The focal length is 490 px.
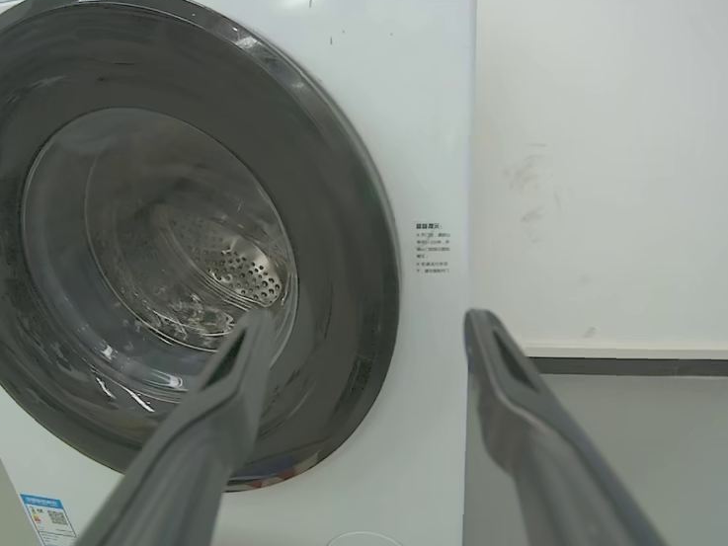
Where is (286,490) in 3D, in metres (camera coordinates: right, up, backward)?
(-0.092, -0.258, -0.559)

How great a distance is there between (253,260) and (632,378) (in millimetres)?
954

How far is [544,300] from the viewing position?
1.065 m

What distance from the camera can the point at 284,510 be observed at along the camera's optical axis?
57.2 centimetres

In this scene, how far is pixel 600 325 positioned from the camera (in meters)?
1.064

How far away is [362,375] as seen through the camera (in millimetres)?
432

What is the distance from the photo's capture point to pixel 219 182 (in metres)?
0.471

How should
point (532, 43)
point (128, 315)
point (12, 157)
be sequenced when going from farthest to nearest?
point (532, 43)
point (128, 315)
point (12, 157)

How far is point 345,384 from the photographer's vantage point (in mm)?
440

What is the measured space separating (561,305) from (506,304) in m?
0.119

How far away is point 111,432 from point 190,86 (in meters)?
0.388

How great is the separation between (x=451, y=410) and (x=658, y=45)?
0.818 meters

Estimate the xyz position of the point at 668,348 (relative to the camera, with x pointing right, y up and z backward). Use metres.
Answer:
(0.671, -0.165, -1.054)

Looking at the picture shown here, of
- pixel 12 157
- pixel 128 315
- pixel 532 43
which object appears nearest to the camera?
pixel 12 157

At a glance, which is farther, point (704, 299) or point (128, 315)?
point (704, 299)

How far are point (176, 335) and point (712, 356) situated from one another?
109.6cm

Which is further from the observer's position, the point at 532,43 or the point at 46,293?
the point at 532,43

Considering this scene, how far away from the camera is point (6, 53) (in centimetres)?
39.7

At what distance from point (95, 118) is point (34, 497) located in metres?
0.540

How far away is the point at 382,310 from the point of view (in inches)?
15.91

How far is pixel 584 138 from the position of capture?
3.131 feet

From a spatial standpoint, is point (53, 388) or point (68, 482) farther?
point (68, 482)

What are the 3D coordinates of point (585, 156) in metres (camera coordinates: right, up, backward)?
(0.435, 0.230, -0.963)
